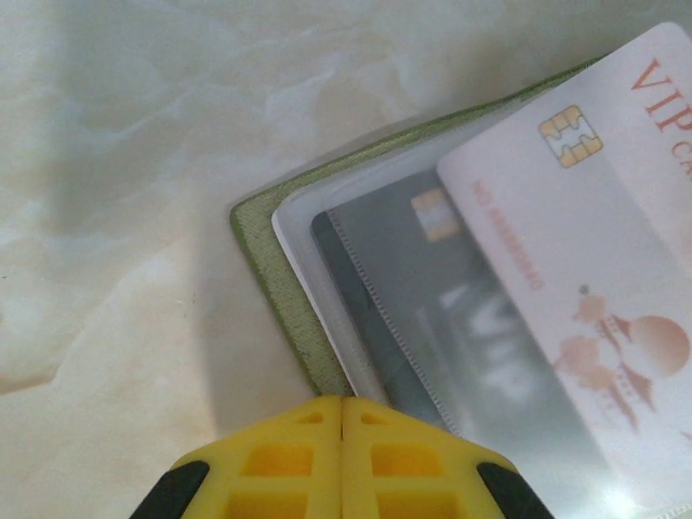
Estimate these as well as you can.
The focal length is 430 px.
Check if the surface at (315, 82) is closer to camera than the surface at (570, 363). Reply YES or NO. NO
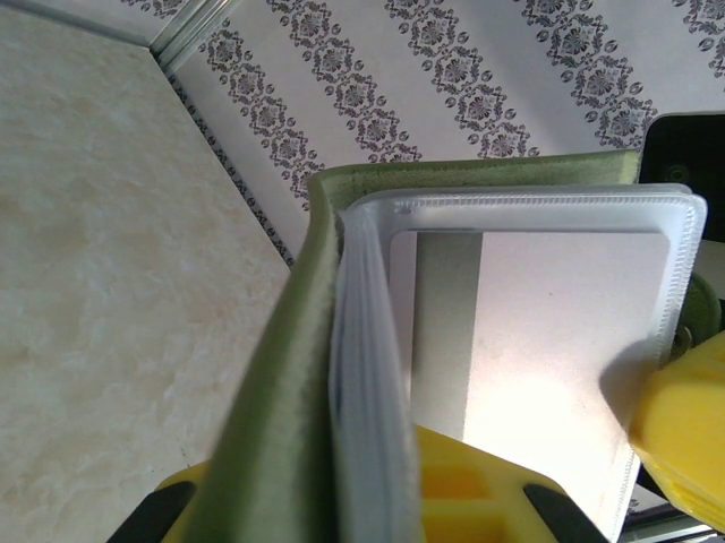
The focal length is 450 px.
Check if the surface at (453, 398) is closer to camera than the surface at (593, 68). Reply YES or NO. YES
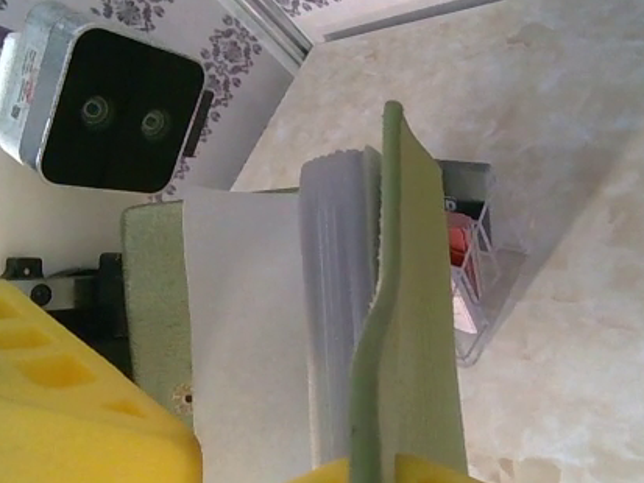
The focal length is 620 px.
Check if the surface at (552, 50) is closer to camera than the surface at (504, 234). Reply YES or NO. NO
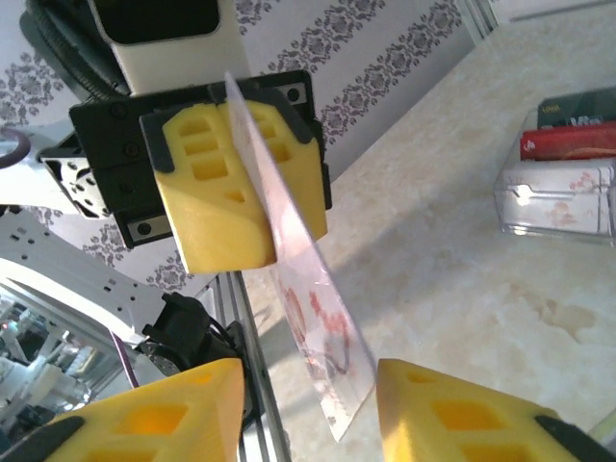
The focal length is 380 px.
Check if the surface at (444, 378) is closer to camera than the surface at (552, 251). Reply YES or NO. YES
